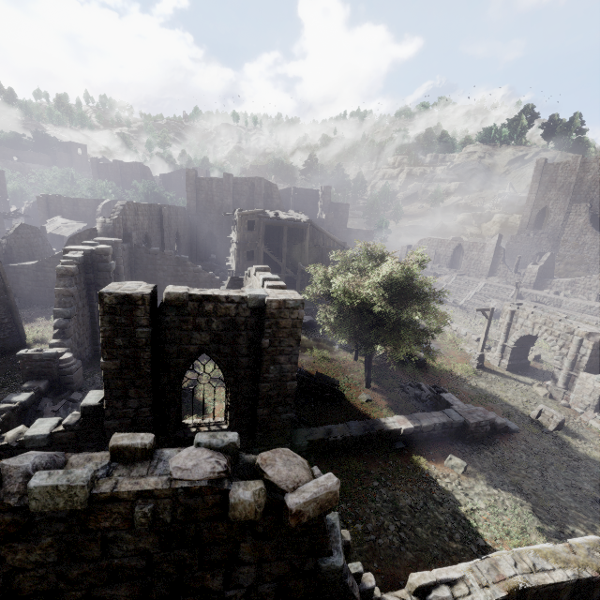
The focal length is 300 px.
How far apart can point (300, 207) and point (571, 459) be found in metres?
46.1

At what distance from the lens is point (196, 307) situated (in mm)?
9391

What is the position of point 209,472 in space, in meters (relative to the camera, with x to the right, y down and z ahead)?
(-1.05, 2.00, 3.48)

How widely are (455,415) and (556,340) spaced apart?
37.9 feet

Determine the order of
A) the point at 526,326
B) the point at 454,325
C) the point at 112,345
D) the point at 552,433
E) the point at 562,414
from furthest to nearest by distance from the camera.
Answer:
the point at 454,325 → the point at 526,326 → the point at 562,414 → the point at 552,433 → the point at 112,345

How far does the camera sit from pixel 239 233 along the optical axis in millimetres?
28188

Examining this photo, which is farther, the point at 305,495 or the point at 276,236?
the point at 276,236

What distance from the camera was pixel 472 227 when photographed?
79688 millimetres

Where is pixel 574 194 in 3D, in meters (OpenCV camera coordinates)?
(44.85, -17.25, 49.06)

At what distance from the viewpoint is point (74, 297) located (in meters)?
15.4

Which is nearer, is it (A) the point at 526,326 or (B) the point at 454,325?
(A) the point at 526,326

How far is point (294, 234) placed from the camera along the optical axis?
31672 mm

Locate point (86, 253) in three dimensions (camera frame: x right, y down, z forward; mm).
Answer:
(-11830, -2574, 16641)

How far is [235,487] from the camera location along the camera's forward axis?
3.54m

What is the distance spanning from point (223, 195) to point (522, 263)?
51.4 metres

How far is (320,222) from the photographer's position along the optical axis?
43312mm

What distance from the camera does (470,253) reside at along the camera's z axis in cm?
4425

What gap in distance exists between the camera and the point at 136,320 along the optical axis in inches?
342

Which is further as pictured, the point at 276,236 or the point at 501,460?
the point at 276,236

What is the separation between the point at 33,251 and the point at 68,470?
3388 cm

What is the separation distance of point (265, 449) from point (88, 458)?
8.49 meters

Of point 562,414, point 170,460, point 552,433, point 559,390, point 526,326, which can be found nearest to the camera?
point 170,460

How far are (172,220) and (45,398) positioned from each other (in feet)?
89.0
